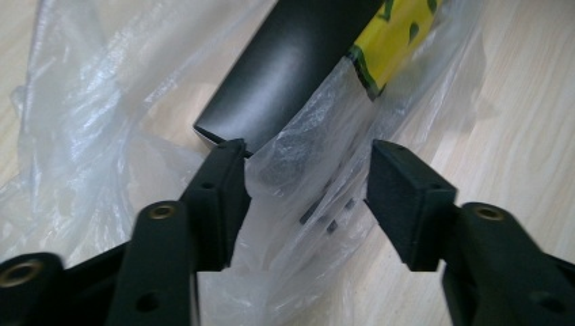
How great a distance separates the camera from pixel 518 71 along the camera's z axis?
188 millimetres

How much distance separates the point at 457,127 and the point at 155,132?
7.43 inches

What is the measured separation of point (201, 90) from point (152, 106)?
0.034 m

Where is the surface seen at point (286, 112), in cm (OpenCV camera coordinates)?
(0.0, -2.3, 13.4)

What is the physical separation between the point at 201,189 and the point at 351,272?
0.365ft

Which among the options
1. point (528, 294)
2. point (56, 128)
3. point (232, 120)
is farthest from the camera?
point (56, 128)

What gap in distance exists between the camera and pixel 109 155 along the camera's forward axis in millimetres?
183

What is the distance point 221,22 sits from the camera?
20.9 centimetres

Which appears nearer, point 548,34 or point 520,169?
point 520,169

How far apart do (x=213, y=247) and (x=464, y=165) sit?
0.155 m

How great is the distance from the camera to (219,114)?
0.446 ft

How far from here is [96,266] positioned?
67 millimetres

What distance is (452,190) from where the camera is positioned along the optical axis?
7.4cm

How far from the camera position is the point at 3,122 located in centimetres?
19.6

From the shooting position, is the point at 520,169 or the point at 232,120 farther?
the point at 520,169

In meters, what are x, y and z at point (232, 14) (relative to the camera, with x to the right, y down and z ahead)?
(-0.039, -0.106, 0.210)

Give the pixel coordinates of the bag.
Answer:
[304, 177]

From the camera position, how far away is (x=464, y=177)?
0.554 feet
